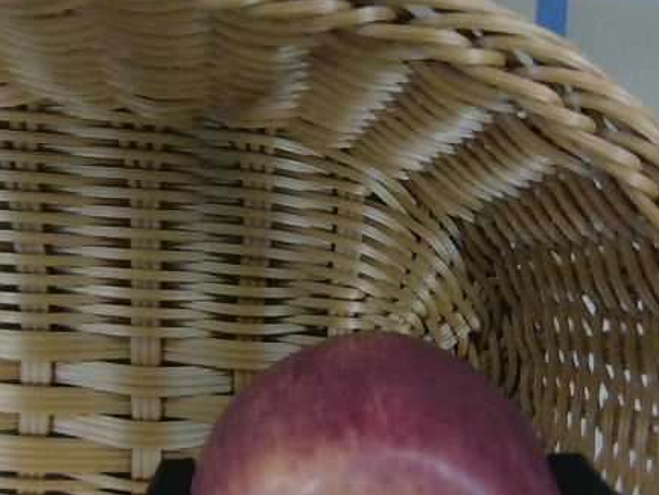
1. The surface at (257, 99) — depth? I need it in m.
0.187 m
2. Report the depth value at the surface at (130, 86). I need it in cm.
18.4 cm
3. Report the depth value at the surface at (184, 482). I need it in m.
0.141 m
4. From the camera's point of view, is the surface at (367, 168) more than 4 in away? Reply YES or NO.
YES
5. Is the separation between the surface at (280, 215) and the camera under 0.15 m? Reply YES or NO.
NO
